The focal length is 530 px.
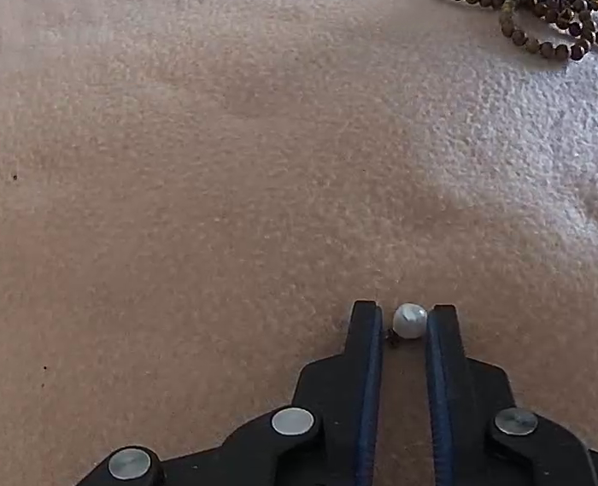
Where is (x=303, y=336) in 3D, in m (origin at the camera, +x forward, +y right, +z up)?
(0.124, 0.001, -0.022)

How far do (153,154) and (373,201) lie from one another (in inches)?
2.63

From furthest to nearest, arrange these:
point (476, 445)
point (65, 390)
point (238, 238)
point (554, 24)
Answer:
point (554, 24) > point (238, 238) > point (65, 390) > point (476, 445)

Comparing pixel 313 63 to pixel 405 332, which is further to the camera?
pixel 313 63

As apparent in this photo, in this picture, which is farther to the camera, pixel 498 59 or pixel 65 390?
pixel 498 59

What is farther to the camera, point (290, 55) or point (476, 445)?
point (290, 55)

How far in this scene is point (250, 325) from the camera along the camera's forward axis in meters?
0.125

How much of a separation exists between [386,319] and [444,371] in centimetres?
3.4

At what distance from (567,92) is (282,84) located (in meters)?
0.110

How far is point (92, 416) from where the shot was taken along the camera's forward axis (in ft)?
0.361

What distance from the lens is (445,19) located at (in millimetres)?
197

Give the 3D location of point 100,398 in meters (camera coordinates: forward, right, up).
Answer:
(0.113, -0.047, -0.036)

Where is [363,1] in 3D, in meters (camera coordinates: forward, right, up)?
(0.201, 0.024, 0.100)

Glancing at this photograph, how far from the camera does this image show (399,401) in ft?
0.378

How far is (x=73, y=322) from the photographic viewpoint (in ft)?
0.401

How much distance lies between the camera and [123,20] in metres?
0.190

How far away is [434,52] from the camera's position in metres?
0.184

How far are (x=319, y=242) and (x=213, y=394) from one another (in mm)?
48

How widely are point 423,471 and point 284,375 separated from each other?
0.038 meters

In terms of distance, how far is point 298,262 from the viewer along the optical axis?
135mm

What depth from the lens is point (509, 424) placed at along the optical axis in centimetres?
7.6

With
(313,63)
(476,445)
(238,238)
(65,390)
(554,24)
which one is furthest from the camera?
(554,24)

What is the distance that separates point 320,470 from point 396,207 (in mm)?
85
